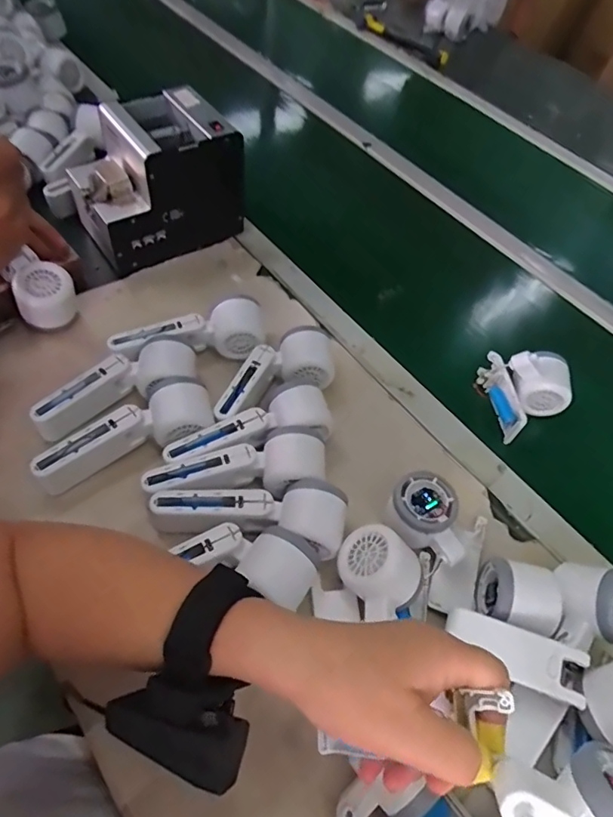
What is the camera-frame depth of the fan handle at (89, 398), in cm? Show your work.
Edges: (36, 429), (136, 364)
Real size across the line of sight ≈ 11.9 cm
Size in the image = √((136 - 36)² + (429 - 364)²) = 119 px
Focal length ≈ 510 px
Depth = focal length · real size / size in the image = 510 · 11.9 / 119 = 51.0 cm
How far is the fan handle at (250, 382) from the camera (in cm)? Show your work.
Edges: (270, 346), (220, 420)
Real size across the line of sight ≈ 9.5 cm
Size in the image = √((270 - 220)² + (420 - 346)²) = 89 px
Depth = focal length · real size / size in the image = 510 · 9.5 / 89 = 54.4 cm
